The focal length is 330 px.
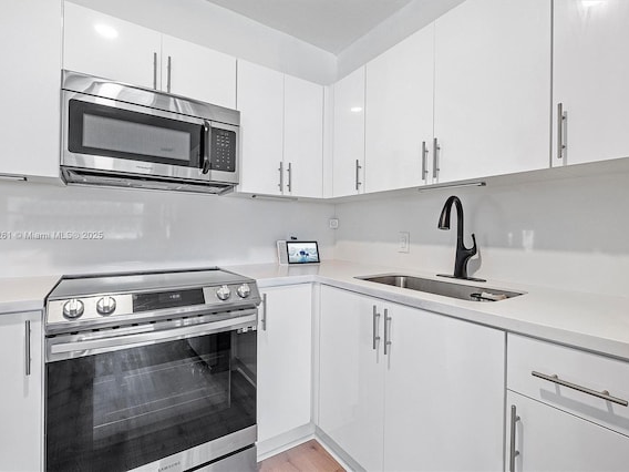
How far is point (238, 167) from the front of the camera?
1806mm

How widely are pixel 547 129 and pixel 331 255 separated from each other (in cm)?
177

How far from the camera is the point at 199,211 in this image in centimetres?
206

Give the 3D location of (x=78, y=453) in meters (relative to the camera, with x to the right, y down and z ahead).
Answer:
(-0.86, 0.79, 1.19)

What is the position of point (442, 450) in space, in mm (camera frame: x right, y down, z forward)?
(448, 752, 1145)

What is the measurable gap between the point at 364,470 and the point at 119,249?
1681 mm

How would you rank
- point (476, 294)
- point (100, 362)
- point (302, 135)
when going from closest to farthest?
point (100, 362) → point (476, 294) → point (302, 135)

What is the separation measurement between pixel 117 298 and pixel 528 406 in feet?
4.58

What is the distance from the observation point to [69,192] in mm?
1681

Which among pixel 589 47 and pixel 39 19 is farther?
pixel 39 19

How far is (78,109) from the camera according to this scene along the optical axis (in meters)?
1.39

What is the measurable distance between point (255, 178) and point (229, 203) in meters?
0.35

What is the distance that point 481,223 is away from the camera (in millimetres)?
1693

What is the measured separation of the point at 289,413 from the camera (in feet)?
5.69

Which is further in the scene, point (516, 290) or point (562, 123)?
point (516, 290)

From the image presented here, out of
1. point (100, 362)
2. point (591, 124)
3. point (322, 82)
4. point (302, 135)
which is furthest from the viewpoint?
point (322, 82)

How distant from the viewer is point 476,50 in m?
1.34

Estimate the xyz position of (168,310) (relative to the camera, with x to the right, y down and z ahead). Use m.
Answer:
(-0.58, 0.30, 1.31)

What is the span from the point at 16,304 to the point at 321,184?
5.30 feet

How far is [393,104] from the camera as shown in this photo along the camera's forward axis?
68.6 inches

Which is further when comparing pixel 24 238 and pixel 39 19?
pixel 24 238

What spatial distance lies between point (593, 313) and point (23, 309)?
1.84m

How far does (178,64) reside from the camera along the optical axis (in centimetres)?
164
